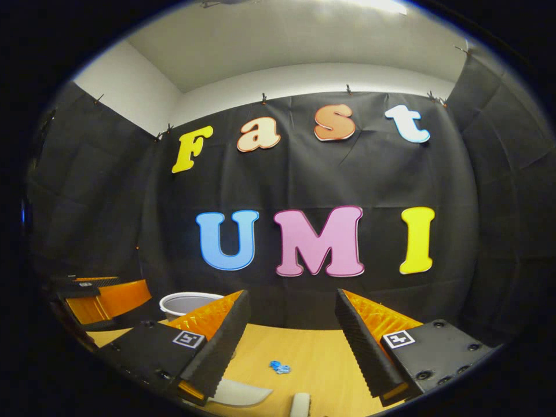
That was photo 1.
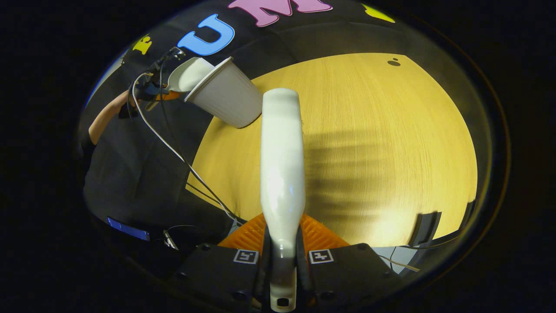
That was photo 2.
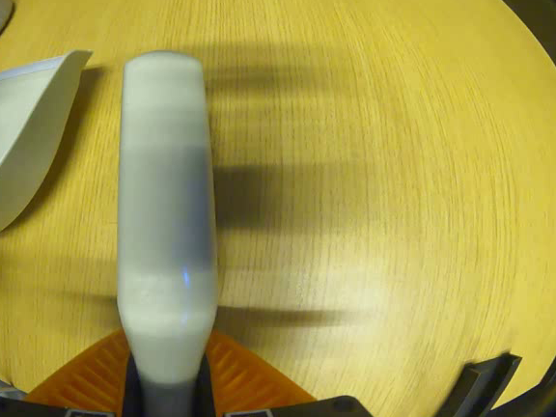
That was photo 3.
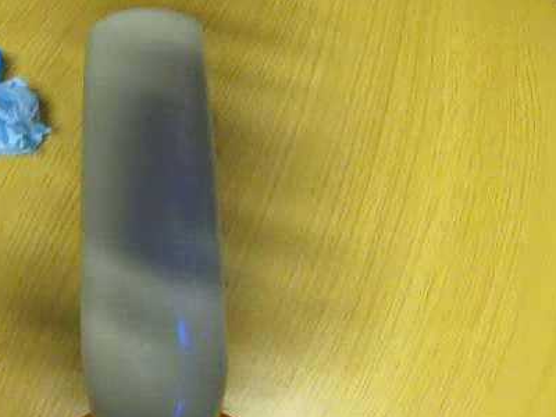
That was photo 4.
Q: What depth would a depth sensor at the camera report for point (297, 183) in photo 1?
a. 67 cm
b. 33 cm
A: a
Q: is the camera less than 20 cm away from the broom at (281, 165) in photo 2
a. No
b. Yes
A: b
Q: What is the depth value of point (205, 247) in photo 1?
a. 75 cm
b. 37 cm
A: a
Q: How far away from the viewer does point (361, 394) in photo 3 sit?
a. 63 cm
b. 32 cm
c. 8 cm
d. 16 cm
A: d
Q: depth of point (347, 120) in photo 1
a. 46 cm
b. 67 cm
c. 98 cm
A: b
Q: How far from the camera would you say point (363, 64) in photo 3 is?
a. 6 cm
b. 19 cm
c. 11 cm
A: b
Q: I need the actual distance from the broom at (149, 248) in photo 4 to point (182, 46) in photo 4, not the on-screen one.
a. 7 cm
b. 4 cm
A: a
